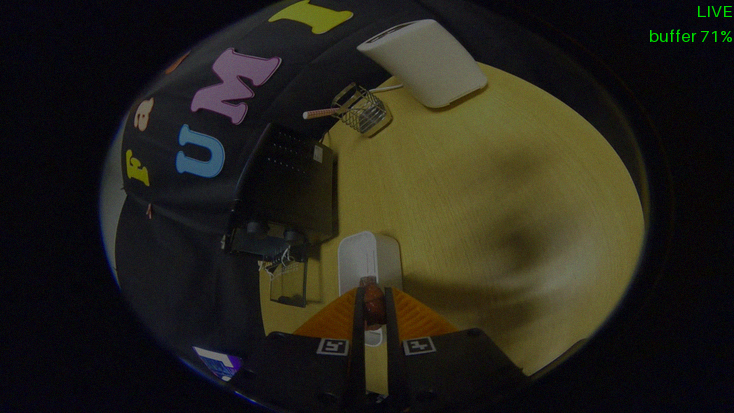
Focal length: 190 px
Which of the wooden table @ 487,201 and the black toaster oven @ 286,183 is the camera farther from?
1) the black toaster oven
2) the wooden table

1)

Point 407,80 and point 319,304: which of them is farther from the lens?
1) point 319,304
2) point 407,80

1)

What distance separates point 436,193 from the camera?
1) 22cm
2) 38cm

1)

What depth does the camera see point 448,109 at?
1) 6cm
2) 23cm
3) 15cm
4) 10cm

2)

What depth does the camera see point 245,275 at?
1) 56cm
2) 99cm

2)

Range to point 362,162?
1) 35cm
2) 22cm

1)

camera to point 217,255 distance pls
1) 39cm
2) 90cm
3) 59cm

2)

